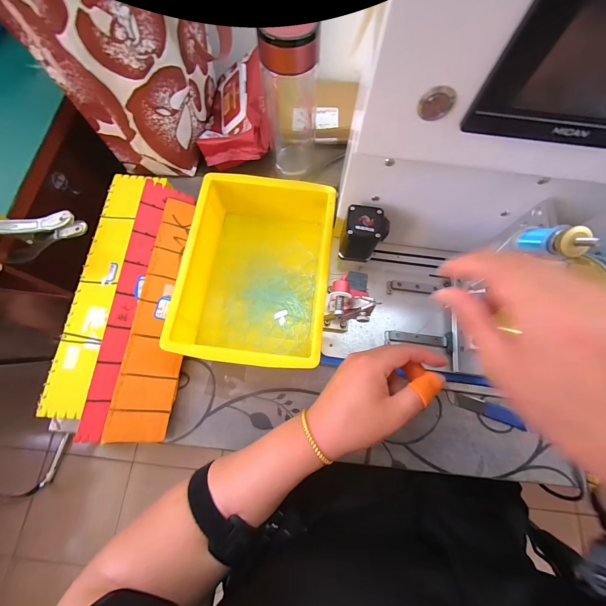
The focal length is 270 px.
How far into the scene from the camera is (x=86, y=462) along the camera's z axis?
3.414 ft

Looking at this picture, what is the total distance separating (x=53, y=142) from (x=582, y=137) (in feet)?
1.987

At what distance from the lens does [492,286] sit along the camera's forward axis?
0.520 ft

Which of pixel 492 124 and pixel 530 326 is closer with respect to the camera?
pixel 530 326

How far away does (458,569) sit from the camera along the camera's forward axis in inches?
6.89

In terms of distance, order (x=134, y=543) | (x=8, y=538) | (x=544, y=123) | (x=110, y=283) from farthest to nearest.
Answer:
(x=8, y=538), (x=110, y=283), (x=134, y=543), (x=544, y=123)

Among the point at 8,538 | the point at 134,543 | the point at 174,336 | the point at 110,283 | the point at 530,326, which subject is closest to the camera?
the point at 530,326

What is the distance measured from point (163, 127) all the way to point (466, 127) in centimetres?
38.3

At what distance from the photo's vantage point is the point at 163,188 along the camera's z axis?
409 millimetres

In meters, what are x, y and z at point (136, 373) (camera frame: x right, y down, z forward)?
(-0.204, 0.087, 0.325)

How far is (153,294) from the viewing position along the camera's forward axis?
1.160 feet

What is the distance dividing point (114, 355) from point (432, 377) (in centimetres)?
36.7

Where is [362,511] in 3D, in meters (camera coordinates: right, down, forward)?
(0.062, 0.216, 0.271)

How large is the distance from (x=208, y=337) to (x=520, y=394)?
33.4cm

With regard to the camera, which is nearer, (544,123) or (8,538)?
(544,123)

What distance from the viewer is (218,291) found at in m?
0.388

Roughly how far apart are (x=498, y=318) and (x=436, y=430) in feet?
0.811

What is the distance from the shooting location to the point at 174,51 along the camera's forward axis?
0.335 m

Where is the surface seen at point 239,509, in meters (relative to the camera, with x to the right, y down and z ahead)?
(-0.055, 0.179, 0.227)

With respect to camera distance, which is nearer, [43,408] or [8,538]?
[43,408]

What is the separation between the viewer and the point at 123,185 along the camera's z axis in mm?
422

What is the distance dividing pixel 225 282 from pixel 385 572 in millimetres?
354

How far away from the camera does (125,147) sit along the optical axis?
402mm
